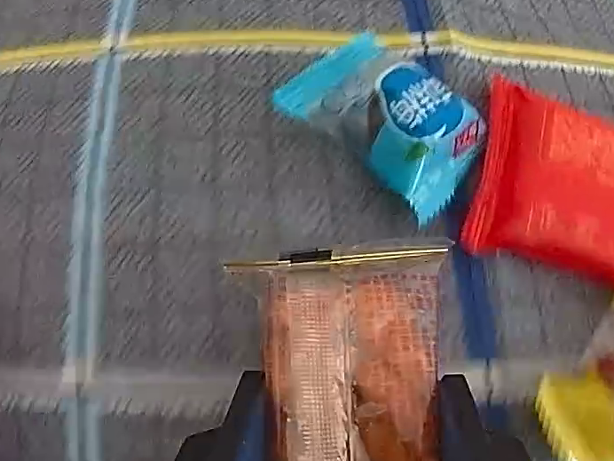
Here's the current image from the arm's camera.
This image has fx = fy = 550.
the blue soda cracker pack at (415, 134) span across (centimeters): 2.9
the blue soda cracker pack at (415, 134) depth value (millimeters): 133
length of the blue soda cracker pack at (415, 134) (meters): 0.050
